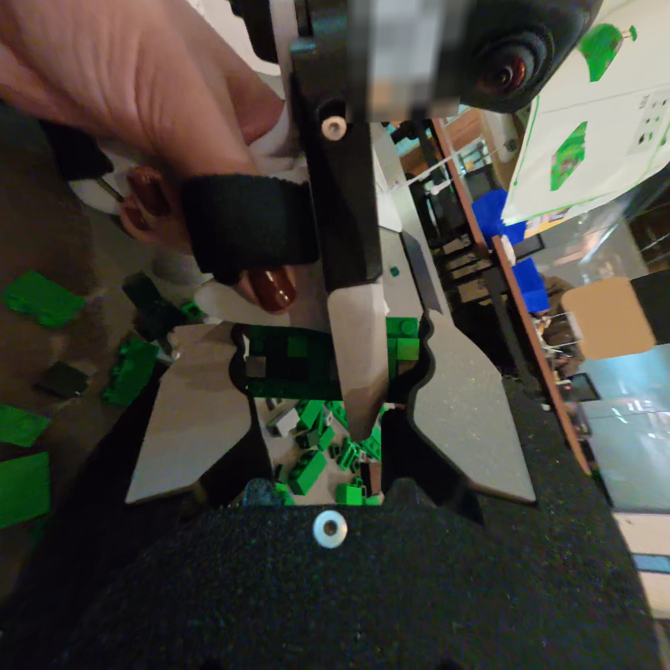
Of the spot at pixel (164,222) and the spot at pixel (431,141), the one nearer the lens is the spot at pixel (164,222).
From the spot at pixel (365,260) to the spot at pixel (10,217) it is 12.1cm.
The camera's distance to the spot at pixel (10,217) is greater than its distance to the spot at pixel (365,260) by 2.2cm.
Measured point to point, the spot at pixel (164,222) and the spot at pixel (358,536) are 10.3cm apart.
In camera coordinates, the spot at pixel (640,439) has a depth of 276.1cm.
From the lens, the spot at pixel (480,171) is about 220.1cm away.
